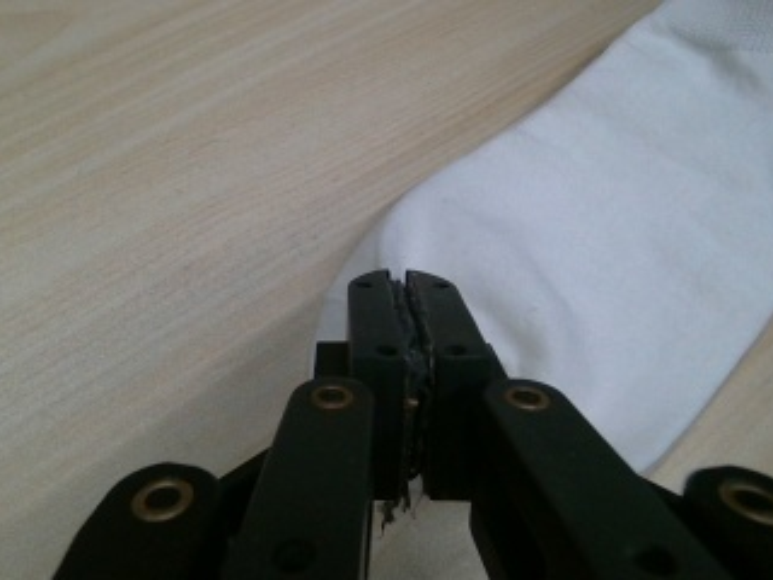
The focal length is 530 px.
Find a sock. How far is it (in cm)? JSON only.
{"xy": [614, 242], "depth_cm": 13.5}
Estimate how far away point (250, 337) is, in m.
0.123
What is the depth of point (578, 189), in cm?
13.6
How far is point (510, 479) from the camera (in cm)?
6.3
